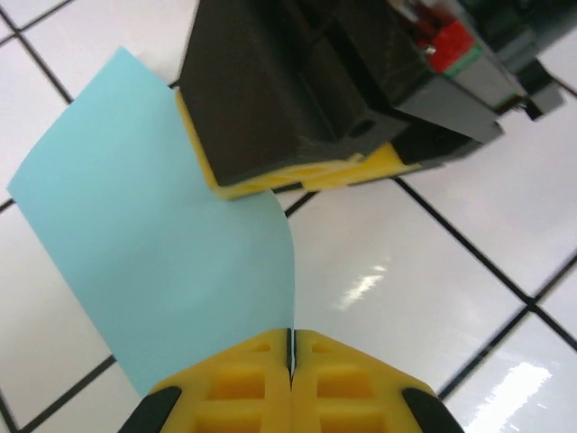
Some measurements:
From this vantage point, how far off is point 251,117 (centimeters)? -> 8.3 cm
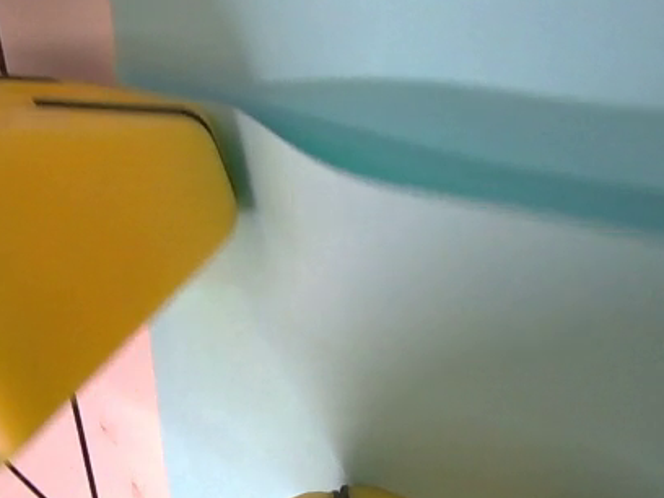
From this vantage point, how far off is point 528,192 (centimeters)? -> 6.3 cm
